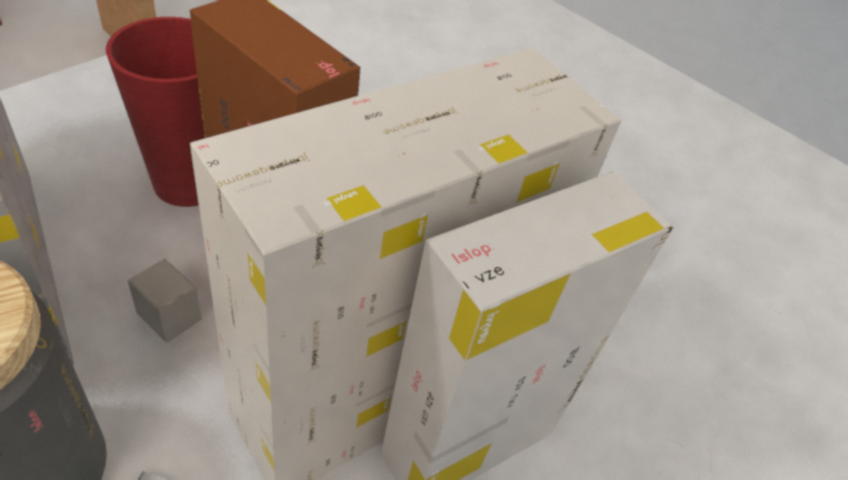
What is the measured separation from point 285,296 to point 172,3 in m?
1.898

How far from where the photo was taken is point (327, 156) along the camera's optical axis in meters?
0.245

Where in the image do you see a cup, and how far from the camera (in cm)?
(161, 101), 40.5 cm

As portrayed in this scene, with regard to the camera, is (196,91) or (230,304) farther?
(196,91)

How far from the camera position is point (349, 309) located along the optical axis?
26.4 centimetres

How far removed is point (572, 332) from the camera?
295 millimetres

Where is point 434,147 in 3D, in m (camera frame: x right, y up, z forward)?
(0.004, 0.035, 0.257)

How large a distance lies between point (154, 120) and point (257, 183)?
0.222 meters

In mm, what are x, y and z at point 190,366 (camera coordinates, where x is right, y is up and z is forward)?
(-136, -74, 400)

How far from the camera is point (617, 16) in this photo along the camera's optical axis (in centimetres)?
219.6

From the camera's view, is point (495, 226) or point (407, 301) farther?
point (407, 301)

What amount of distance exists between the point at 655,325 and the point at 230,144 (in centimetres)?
33.4

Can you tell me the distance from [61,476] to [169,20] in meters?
0.279

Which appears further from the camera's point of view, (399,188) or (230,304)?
(230,304)

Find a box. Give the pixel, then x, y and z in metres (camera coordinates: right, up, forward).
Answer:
[513, 325], at (0.033, -0.032, 0.254)

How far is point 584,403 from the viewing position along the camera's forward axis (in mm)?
420

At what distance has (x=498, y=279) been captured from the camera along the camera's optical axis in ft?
0.788

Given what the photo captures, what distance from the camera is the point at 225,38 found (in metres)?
0.329

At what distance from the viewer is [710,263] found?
1.700 ft
